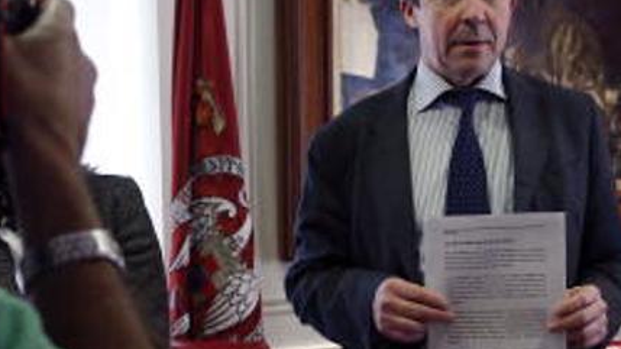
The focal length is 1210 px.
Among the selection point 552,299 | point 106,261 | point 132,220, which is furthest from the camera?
point 552,299

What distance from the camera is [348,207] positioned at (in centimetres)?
237

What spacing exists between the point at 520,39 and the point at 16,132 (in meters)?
3.14

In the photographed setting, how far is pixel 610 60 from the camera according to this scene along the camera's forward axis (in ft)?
12.8

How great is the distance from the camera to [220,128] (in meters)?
3.17

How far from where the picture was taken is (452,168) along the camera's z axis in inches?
90.7

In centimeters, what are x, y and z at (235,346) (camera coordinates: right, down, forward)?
(-15, 36, 254)

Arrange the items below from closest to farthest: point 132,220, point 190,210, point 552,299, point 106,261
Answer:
point 106,261 < point 132,220 < point 552,299 < point 190,210

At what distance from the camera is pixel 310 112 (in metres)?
3.50

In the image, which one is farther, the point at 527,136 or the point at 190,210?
the point at 190,210

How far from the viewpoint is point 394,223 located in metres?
2.28

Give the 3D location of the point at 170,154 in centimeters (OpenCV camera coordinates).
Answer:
(-38, -6, 333)

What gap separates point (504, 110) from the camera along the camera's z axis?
2354 millimetres

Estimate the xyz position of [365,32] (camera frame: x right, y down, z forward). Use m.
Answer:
(0.16, -0.42, 3.56)

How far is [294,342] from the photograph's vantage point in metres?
3.59

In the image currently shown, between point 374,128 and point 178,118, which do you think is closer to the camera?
point 374,128

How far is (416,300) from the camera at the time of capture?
2.09 metres

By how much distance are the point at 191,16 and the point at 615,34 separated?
1.51m

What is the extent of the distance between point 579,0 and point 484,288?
2.00 meters

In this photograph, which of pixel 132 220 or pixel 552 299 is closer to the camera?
pixel 132 220

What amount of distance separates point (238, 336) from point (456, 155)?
1005 mm

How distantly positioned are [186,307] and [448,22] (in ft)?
3.72

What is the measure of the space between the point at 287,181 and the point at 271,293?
0.33 metres
